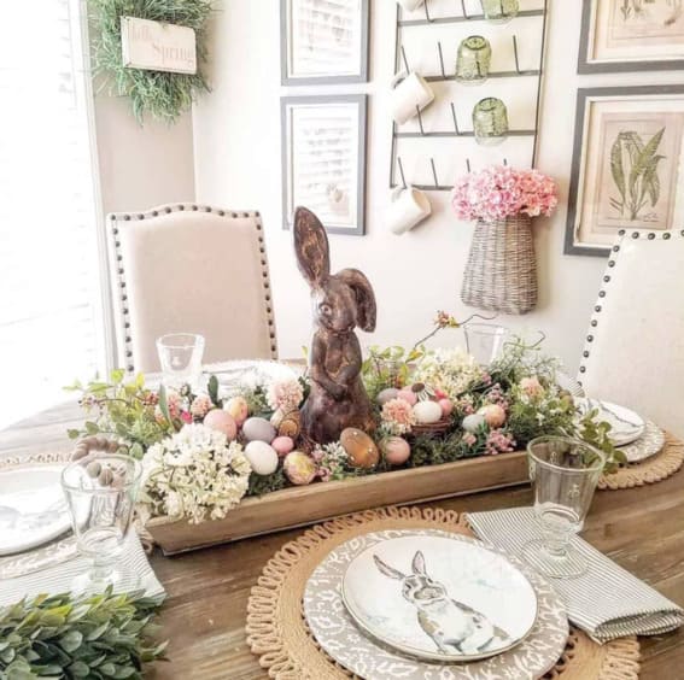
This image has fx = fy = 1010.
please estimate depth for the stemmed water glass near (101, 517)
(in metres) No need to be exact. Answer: 1.04 metres.
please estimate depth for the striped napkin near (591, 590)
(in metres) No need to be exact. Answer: 1.06 metres.
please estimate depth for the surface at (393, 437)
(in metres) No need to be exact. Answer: 1.26 metres.
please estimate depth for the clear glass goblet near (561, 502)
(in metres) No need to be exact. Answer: 1.14 metres.
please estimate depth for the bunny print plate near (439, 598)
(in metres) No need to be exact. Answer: 1.04 metres.
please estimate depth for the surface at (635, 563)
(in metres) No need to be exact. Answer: 1.13 metres.
